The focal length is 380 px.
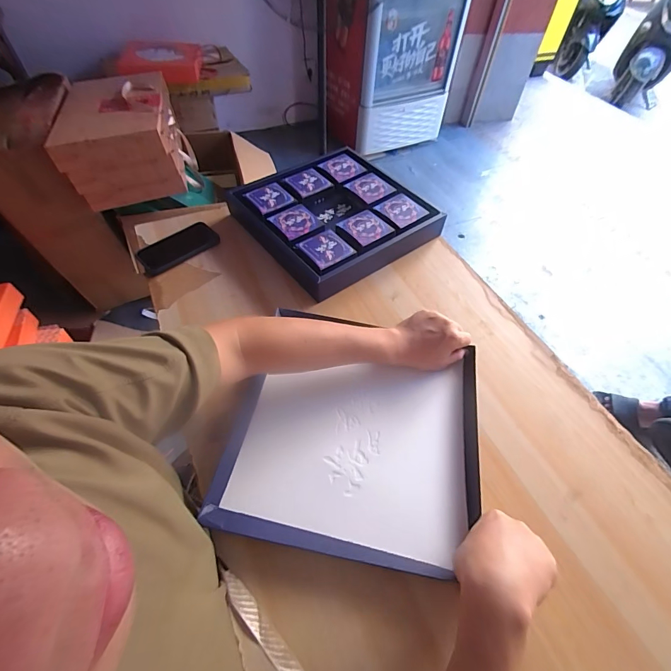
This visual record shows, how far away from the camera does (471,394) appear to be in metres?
0.612

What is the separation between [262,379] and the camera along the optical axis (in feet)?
1.906

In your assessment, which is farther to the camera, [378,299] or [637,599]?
[378,299]

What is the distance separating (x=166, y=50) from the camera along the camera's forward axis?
1961 millimetres

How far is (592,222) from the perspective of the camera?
2.357 meters

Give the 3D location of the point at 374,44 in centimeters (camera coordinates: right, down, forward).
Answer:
(19.2, -143.9, 186.8)

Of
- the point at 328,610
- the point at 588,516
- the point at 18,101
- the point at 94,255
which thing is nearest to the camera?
the point at 328,610

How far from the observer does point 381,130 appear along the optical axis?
2520 mm

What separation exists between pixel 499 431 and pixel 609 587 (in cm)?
21.4

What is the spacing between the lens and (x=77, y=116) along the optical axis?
1145 mm

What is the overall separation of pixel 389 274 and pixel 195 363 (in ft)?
1.533

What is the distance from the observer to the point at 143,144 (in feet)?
3.645

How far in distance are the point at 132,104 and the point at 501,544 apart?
1.512 meters

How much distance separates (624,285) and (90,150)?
96.90 inches

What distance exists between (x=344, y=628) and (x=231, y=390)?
33.6 cm

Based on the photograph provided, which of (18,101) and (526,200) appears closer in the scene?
(18,101)

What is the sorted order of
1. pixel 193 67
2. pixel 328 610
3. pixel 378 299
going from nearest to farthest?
pixel 328 610
pixel 378 299
pixel 193 67

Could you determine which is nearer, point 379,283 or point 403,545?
point 403,545

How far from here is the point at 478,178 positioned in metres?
2.595

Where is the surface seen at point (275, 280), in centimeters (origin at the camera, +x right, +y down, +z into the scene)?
(-12.4, -11.3, 77.5)

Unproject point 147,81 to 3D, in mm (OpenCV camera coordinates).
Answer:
(-648, -876, 1305)

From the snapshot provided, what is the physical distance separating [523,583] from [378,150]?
267.4 centimetres

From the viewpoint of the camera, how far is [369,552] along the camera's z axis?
1.497 ft
